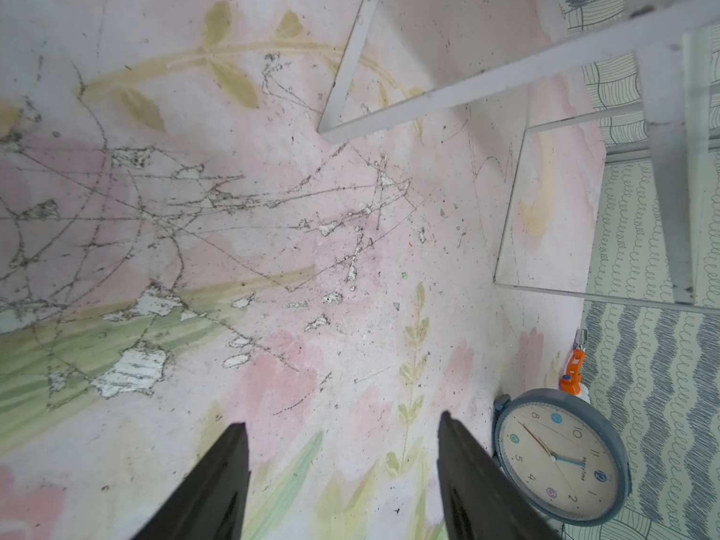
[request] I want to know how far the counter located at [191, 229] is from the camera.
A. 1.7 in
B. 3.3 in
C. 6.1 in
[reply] C.
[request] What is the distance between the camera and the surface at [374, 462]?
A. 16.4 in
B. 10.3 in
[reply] B.
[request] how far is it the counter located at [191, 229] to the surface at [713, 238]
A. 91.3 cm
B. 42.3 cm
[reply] A.
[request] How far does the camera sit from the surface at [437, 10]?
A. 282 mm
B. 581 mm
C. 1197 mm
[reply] A.
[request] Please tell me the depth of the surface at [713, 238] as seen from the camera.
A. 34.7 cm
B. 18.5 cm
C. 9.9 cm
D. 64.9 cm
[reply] D.
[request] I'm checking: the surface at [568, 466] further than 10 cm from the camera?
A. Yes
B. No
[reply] A.
